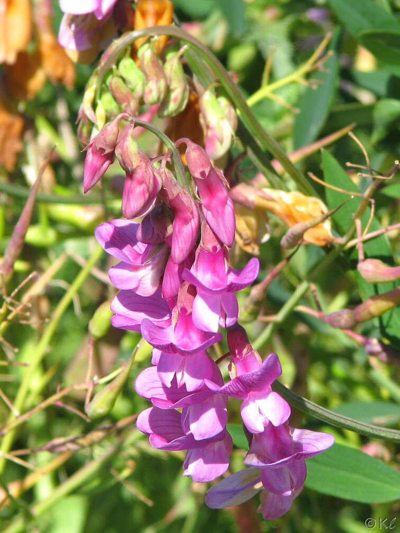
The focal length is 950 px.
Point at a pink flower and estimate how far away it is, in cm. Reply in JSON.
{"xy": [216, 283], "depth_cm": 20.1}
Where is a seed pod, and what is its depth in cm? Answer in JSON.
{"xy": [109, 393], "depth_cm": 25.6}
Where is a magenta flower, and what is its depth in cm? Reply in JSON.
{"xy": [211, 193], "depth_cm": 20.7}
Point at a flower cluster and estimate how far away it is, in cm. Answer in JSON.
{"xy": [192, 321], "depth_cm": 20.2}
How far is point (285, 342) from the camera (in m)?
0.362
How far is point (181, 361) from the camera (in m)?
0.205
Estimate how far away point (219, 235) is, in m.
0.204
